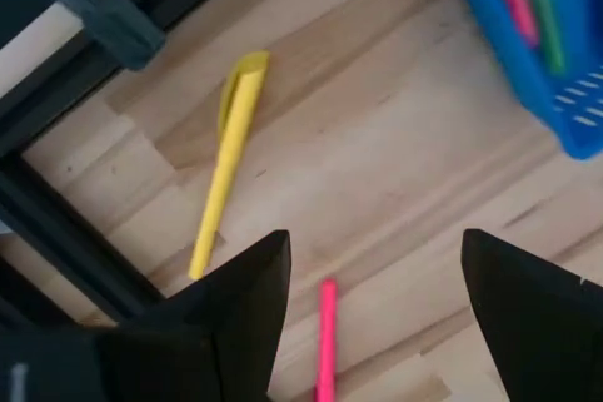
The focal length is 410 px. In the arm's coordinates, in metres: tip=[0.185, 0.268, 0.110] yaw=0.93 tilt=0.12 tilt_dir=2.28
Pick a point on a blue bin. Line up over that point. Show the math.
Blue bin: pixel (592, 39)
Spot straight below the gripper: (356, 163)
Gap right in the picture ≈ 0.128 m
Gap up in the picture ≈ 0.068 m
Picture right, in the arm's axes = (cos(yaw), sin(yaw)) = (cos(0.93), sin(0.93)) = (0.598, 0.802)
Picture up, in the arm's axes = (-sin(yaw), cos(yaw)) = (-0.802, 0.598)
Move = gap right × picture right + gap up × picture up = 0.128 × (0.598, 0.802) + 0.068 × (-0.802, 0.598) = (0.022, 0.143) m
Goal = tip + move = (0.185, 0.268) + (0.022, 0.143) = (0.207, 0.411) m
Length of the move = √(0.022² + 0.143²) = 0.145 m
Lined up to begin with (within 0.02 m)? 0.145 ≥ 0.02, so no
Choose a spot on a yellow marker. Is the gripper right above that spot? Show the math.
Yellow marker: pixel (228, 158)
Spot straight below the gripper: (356, 163)
Gap right in the picture ≈ -0.069 m
Gap up in the picture ≈ 0.006 m
Picture right, in the arm's axes = (cos(yaw), sin(yaw)) = (cos(0.93), sin(0.93)) = (0.598, 0.802)
Picture up, in the arm's axes = (-sin(yaw), cos(yaw)) = (-0.802, 0.598)
Move = gap right × picture right + gap up × picture up = -0.069 × (0.598, 0.802) + 0.006 × (-0.802, 0.598) = (-0.046, -0.052) m
Goal = tip + move = (0.185, 0.268) + (-0.046, -0.052) = (0.139, 0.216) m
Length of the move = √((-0.046)² + (-0.052)²) = 0.069 m
Lined up (within 0.02 m)? 0.069 ≥ 0.02, so no
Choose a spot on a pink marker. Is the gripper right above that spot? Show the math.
Pink marker: pixel (325, 341)
Spot straight below the gripper: (356, 163)
Gap right in the picture ≈ -0.018 m
Gap up in the picture ≈ -0.116 m
Picture right, in the arm's axes = (cos(yaw), sin(yaw)) = (cos(0.93), sin(0.93)) = (0.598, 0.802)
Picture up, in the arm's axes = (-sin(yaw), cos(yaw)) = (-0.802, 0.598)
Move = gap right × picture right + gap up × picture up = -0.018 × (0.598, 0.802) + (-0.116) × (-0.802, 0.598) = (0.082, -0.084) m
Goal = tip + move = (0.185, 0.268) + (0.082, -0.084) = (0.267, 0.184) m
Length of the move = √(0.082² + (-0.084)²) = 0.117 m
Lined up (within 0.02 m)? 0.117 ≥ 0.02, so no
